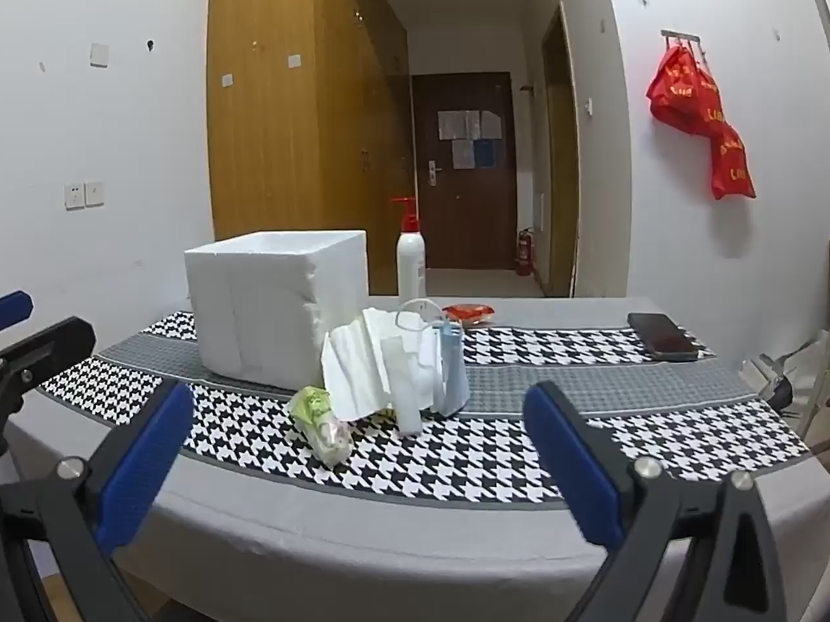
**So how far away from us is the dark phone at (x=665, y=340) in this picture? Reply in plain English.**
The dark phone at (x=665, y=340) is at a depth of 43.0 centimetres.

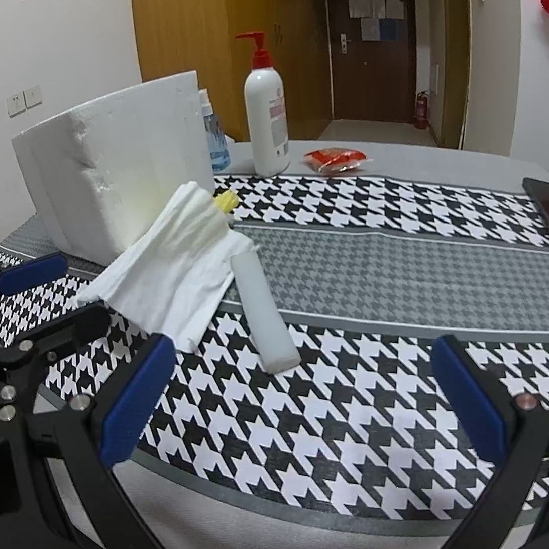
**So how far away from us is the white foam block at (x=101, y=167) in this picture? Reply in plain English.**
The white foam block at (x=101, y=167) is at a depth of 20.8 centimetres.

